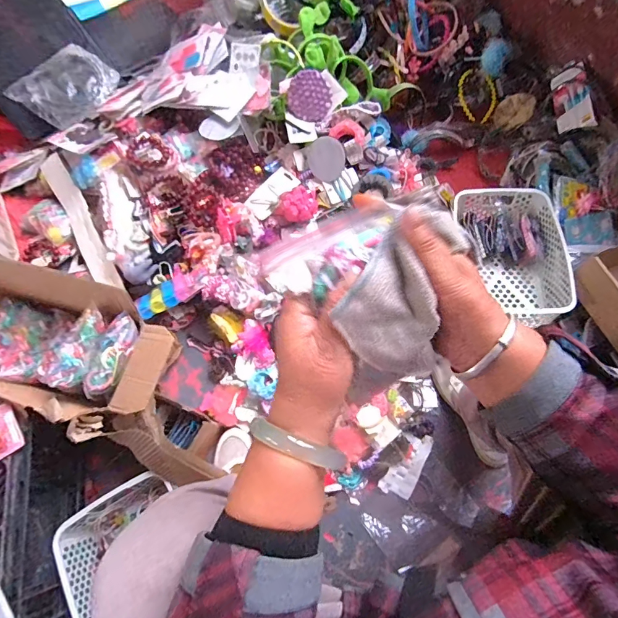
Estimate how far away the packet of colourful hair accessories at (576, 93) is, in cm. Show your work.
Edge pixels: (568, 65), (581, 129)
True span ≈ 15.7 cm
Span in the image = √((581 - 568)² + (129 - 65)²) = 65 px
Focal length ≈ 390 px
Distance from the camera = focal length × true span / span in the image = 390 × 15.7 / 65 = 94.2 cm
